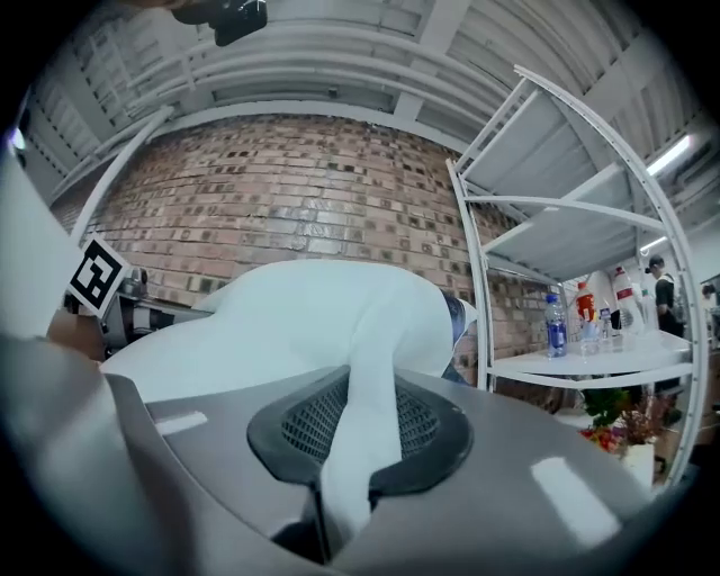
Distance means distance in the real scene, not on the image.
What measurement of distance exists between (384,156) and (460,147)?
0.80 metres

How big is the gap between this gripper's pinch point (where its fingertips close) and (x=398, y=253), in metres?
0.54

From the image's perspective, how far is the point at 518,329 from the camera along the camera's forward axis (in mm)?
626

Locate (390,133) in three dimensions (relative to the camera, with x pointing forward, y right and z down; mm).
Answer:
(850, 178, -942)

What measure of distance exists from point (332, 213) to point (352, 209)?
8.0cm

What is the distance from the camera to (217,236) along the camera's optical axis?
1.610ft

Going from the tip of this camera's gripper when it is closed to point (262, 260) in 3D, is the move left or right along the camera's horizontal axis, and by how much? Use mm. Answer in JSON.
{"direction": "left", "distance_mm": 317}

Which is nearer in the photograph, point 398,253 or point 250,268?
point 250,268

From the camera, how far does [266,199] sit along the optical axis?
1.857 ft

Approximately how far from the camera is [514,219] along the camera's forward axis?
875mm

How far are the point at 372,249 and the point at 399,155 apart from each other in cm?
63.3

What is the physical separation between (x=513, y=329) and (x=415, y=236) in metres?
0.63

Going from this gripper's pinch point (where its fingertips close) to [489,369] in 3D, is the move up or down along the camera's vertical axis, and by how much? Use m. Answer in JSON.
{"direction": "down", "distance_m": 0.221}

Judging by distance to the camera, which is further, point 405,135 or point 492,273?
point 405,135

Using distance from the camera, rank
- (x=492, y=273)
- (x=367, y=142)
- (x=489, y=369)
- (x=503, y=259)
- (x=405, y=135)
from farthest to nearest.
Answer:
(x=405, y=135), (x=367, y=142), (x=492, y=273), (x=503, y=259), (x=489, y=369)

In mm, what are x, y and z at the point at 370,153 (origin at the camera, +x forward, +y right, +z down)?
(747, 42, -668)

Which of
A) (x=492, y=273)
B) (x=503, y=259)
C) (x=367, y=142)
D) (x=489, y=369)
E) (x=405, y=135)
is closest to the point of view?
(x=489, y=369)

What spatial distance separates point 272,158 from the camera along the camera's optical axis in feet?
2.08

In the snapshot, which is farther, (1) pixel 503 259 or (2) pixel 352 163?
(2) pixel 352 163

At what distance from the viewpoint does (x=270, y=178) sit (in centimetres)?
59.8

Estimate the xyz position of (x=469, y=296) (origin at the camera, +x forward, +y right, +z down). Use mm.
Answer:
(610, 427, 52)

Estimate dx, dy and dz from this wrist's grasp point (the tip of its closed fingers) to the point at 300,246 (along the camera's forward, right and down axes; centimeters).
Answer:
(43.2, -19.8, -17.5)

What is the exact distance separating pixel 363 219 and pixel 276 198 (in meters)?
0.35

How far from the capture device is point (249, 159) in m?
0.61

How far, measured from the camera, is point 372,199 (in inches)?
25.73

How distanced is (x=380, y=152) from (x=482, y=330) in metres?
0.94

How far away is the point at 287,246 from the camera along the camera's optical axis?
1.740ft
